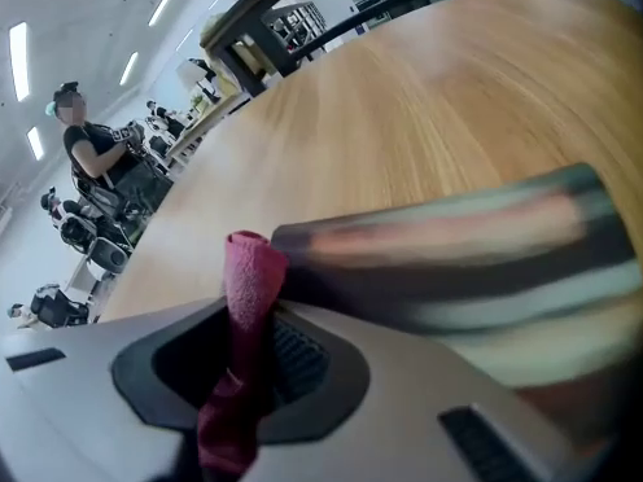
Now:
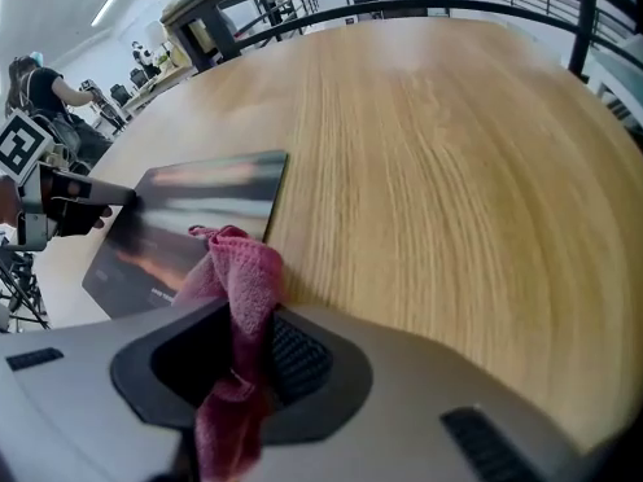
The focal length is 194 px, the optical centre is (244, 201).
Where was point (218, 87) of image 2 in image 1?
[316, 95]
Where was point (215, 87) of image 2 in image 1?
[309, 96]
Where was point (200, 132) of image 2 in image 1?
[356, 155]
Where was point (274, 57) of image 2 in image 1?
[374, 50]
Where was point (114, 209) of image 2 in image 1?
hidden
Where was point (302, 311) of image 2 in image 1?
on the gripper
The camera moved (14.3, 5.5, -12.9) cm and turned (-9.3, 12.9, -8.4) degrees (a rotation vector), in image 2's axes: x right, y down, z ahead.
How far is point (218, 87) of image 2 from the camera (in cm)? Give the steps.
Same point in image 1: (316, 95)
Lens distortion: too large to triangulate
Depth by eye ≈ 41.0 cm
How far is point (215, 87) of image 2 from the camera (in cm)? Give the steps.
Same point in image 1: (309, 96)
Lens distortion: too large to triangulate
Depth by eye ≈ 42.4 cm
